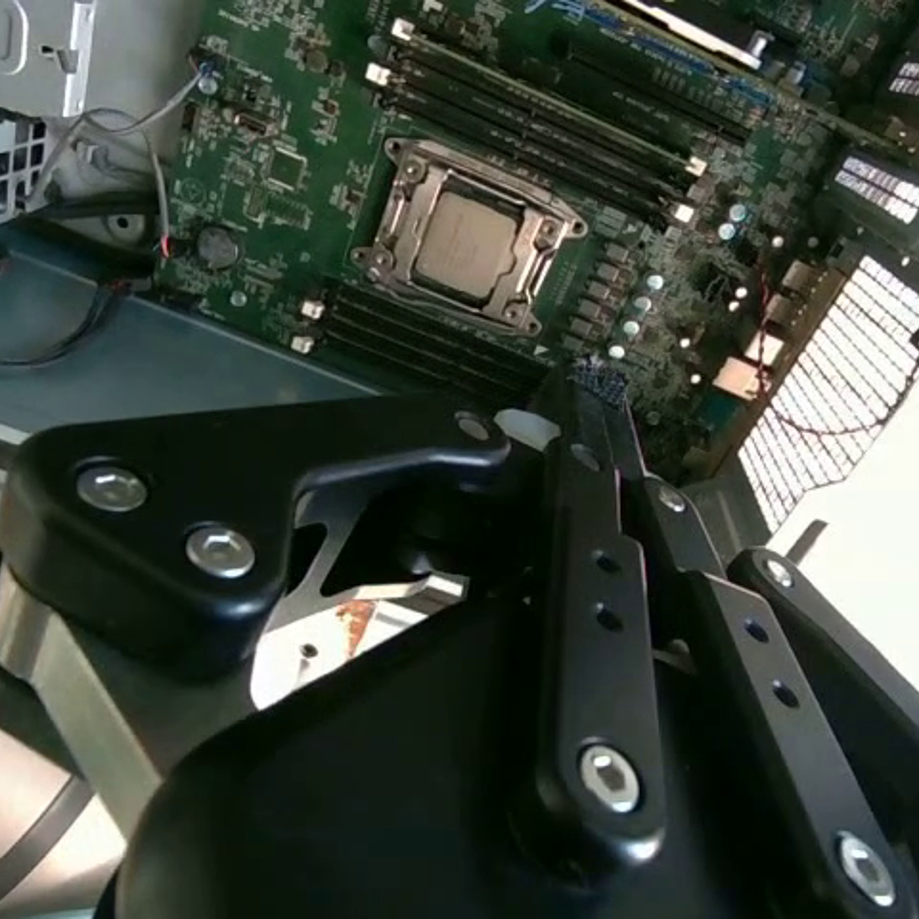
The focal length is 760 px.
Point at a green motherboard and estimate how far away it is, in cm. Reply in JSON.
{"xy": [433, 192], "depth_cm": 35.6}
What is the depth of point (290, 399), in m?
0.373
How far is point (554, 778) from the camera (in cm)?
6.2
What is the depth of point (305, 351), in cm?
38.7
